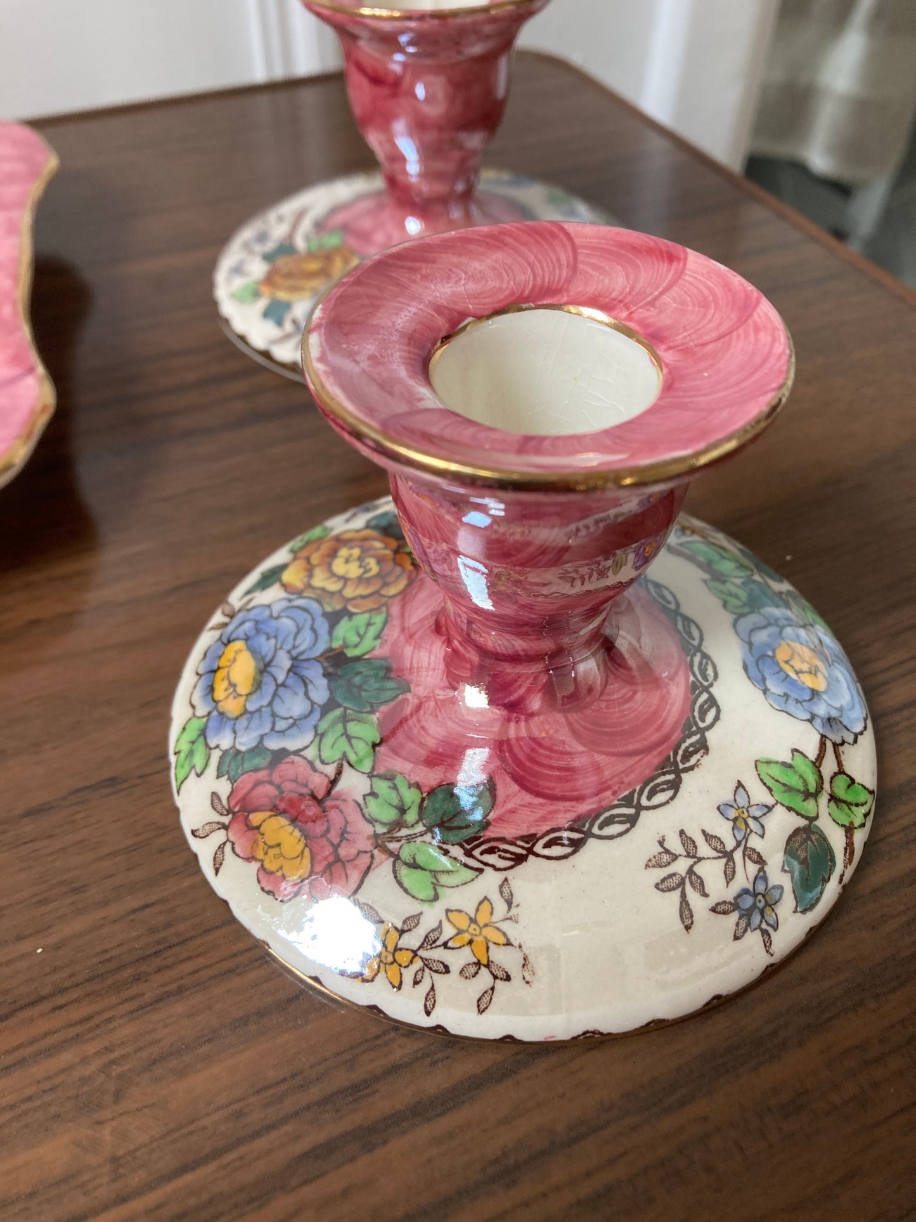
Along the viewing direction, how far away is the cream interior of candle socket at [545, 373]?

Close to 16.4 centimetres.

How much length does the cream interior of candle socket at [545, 373] have?

I'd put the cream interior of candle socket at [545, 373] at 2.4 centimetres.

